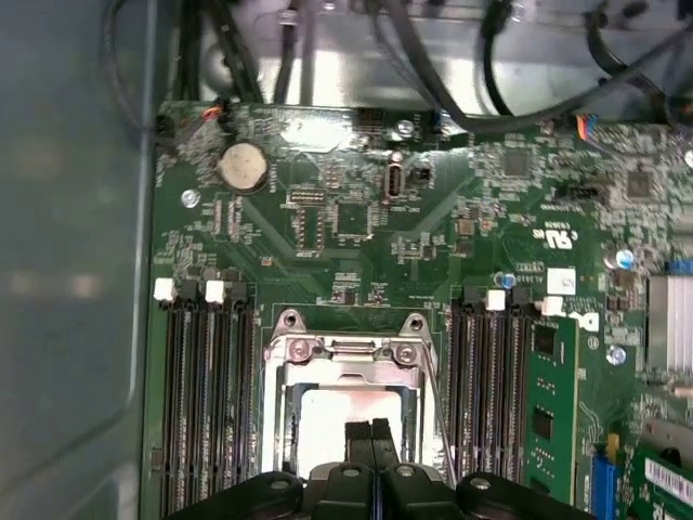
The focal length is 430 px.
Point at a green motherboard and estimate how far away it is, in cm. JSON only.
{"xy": [397, 233], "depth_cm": 19.3}
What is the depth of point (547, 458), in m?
0.173
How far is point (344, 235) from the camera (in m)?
0.192
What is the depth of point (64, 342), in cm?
13.4
